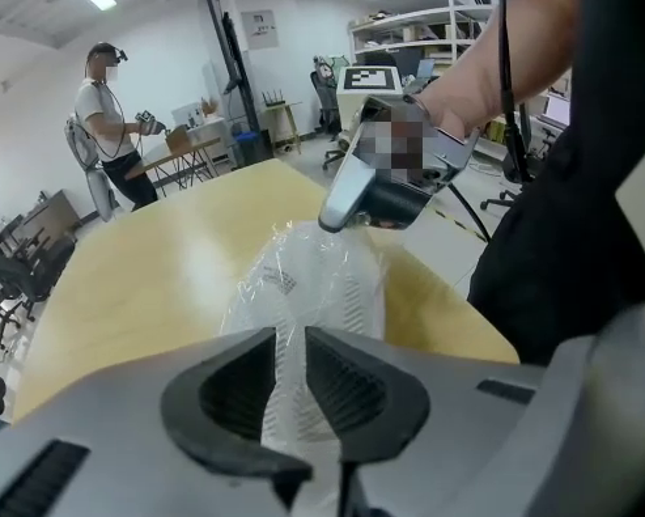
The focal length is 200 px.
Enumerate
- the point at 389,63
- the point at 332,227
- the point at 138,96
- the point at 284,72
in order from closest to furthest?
the point at 332,227 < the point at 389,63 < the point at 138,96 < the point at 284,72

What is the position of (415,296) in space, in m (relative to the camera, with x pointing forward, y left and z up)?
(0.191, -0.091, -0.038)

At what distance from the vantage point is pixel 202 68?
1.703 meters

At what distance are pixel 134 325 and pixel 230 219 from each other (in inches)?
8.45

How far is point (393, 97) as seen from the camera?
14.7 centimetres

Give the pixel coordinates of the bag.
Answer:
[306, 279]

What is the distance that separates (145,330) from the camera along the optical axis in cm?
16.7

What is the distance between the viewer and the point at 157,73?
4.631 feet

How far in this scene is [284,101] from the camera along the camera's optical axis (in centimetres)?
246.7

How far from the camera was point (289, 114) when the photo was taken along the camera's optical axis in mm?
2457

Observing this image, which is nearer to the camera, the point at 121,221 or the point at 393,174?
the point at 393,174

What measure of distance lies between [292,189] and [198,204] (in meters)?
0.206

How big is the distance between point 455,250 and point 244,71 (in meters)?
1.930

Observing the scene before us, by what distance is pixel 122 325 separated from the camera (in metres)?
0.167

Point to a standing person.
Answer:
(105, 122)

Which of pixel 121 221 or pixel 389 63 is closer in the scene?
pixel 121 221

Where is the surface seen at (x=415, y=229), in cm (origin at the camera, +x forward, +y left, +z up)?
(141.1, -68.4, 19.8)

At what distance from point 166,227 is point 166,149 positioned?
48.82 inches

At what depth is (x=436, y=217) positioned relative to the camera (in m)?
1.466
